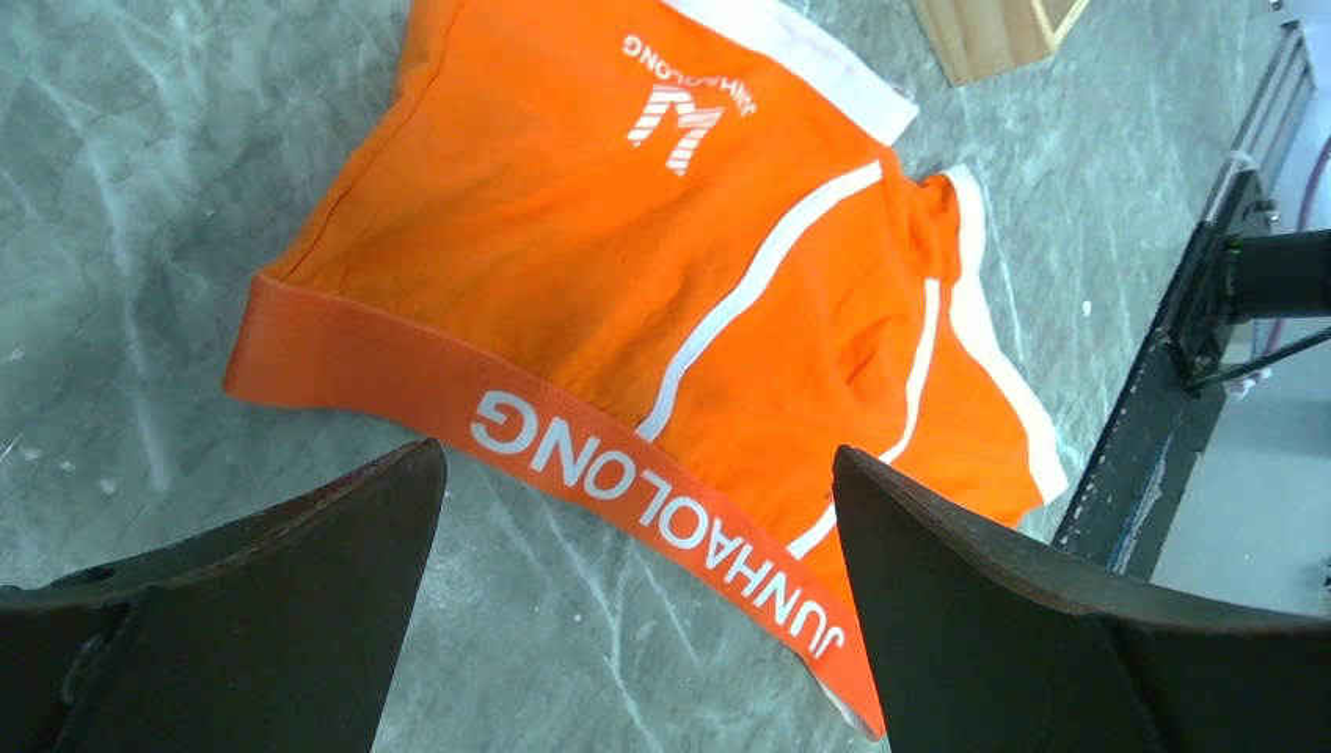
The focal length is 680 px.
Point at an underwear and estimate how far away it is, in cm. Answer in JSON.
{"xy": [625, 275], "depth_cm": 22.0}
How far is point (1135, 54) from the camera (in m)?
0.443
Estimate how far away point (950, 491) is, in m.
0.333
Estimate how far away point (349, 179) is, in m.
0.165
